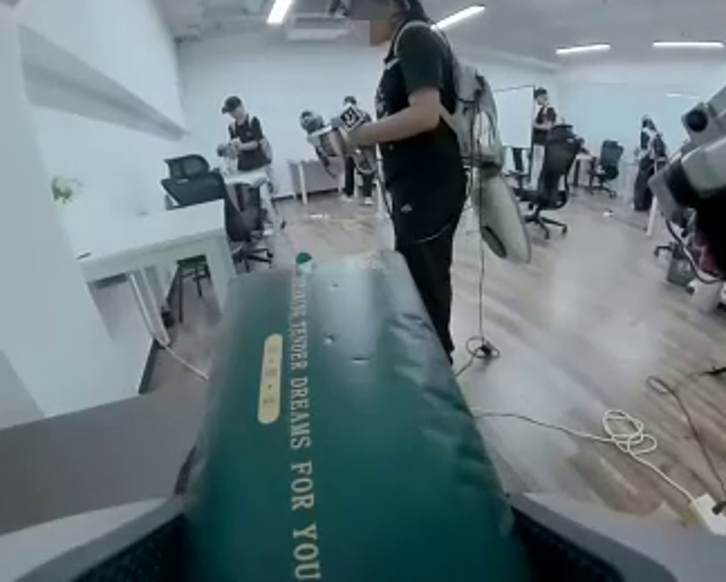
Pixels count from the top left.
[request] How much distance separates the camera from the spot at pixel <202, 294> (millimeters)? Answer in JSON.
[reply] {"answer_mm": 2472}
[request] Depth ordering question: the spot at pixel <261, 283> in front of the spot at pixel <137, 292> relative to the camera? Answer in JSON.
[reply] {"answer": true}
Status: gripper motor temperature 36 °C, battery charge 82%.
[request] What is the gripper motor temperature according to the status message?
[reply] The gripper motor temperature is 36 °C.
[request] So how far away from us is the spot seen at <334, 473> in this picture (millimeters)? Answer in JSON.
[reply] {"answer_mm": 75}
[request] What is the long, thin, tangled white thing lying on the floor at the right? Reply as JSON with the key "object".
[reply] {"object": "cable"}
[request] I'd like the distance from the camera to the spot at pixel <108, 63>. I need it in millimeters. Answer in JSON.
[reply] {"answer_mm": 1248}
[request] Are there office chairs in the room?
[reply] Yes, there are.
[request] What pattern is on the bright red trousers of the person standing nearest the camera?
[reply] The nearest person's trousers are not bright red; they are black.
